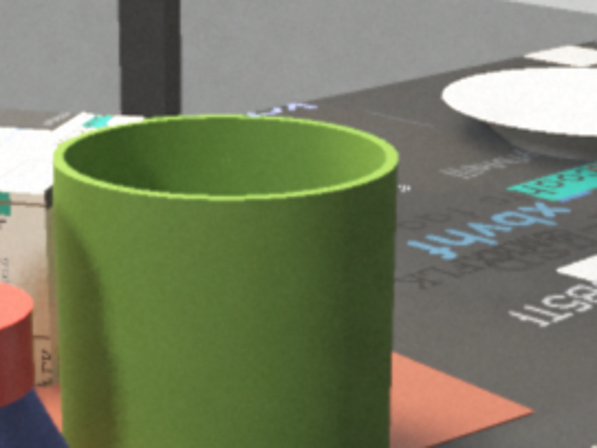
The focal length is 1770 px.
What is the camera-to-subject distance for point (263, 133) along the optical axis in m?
0.52

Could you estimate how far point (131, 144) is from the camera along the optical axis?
1.661ft

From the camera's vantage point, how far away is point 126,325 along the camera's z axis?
446mm

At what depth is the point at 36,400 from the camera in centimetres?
29.0
